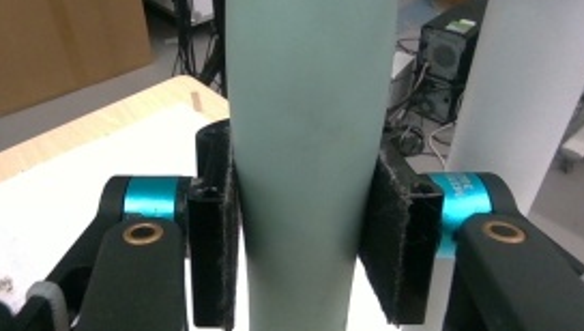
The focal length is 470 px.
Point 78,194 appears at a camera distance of fifty-eight centimetres.
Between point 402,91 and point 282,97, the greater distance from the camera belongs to point 402,91.
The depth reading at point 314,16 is six centimetres.
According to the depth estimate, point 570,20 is eight centimetres from the camera.
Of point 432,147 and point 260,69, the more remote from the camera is point 432,147.
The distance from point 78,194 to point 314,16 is fifty-nine centimetres.
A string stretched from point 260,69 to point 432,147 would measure one hundred seventy centimetres.
